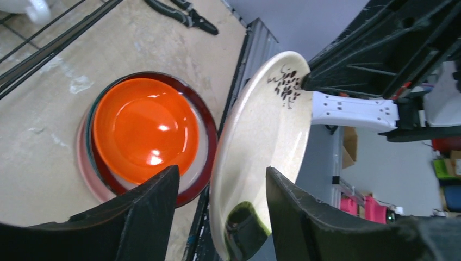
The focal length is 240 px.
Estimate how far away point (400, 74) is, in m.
0.192
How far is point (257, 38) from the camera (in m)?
0.630
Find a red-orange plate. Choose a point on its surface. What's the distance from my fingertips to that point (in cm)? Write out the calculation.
Where the fingertips would meet: pixel (221, 170), depth ~ 14.8 cm
Red-orange plate: pixel (144, 126), depth ~ 33.1 cm
Ahead = object depth - fingertip depth = 33.1 - 14.8 = 18.3 cm
Right of the fingertips ~ -11.8 cm
Down from the fingertips ~ -3.1 cm
Straight-line distance = sqrt(ahead**2 + right**2 + down**2) = sqrt(18.3**2 + (-11.8)**2 + (-3.1)**2) = 22.0 cm
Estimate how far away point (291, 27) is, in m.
0.646
